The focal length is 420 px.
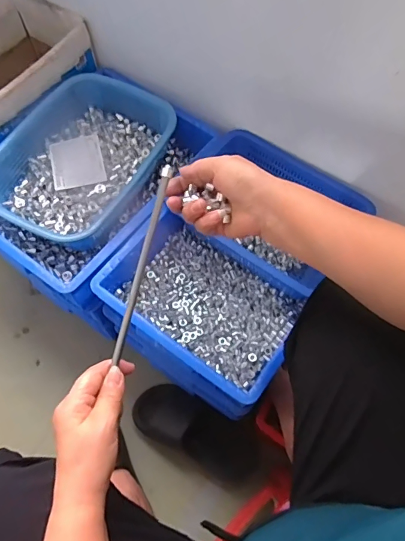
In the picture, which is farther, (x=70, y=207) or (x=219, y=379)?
(x=70, y=207)

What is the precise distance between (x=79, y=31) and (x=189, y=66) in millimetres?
225

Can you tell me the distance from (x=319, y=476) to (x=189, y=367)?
23.5cm

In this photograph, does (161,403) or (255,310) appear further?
(161,403)

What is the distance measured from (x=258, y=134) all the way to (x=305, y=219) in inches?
17.61

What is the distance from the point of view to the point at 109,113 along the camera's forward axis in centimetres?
85.3

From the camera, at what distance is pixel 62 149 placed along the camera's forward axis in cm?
78.6

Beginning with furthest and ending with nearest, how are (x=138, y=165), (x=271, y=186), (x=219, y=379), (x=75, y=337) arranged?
(x=75, y=337) > (x=138, y=165) > (x=219, y=379) > (x=271, y=186)

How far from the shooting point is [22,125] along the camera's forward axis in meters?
0.778

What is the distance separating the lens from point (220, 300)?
727 mm

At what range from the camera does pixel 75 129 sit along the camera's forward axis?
832mm

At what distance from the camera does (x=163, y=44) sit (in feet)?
2.534

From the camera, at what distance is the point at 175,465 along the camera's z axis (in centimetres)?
81.8

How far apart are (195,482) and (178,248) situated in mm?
446

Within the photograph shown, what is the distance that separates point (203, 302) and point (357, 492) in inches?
15.45

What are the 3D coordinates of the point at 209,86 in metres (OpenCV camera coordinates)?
(0.015, -0.350, 0.775)

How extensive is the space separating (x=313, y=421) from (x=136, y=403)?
0.466m

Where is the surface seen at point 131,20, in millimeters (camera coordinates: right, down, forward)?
(-134, -474, 779)

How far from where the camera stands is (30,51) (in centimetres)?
93.5

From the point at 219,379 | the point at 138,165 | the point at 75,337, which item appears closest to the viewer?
the point at 219,379

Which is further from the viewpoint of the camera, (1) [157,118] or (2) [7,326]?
(2) [7,326]

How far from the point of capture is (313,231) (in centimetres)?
38.4

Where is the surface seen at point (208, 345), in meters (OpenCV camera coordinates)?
(0.011, 0.123, 0.692)
